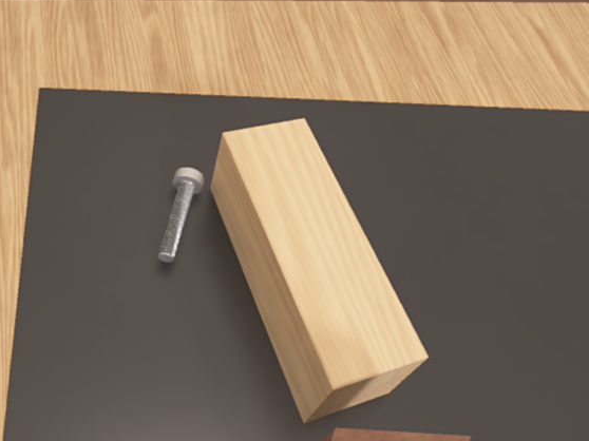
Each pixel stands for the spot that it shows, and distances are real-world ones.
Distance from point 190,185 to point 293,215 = 67 mm
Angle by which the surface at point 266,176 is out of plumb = 90 deg
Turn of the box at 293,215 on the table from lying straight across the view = 67 deg
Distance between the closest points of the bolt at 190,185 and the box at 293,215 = 4 mm
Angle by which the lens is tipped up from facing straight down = 35 deg
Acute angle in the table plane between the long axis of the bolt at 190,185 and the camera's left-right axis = 82 deg
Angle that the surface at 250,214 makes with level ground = 90 deg
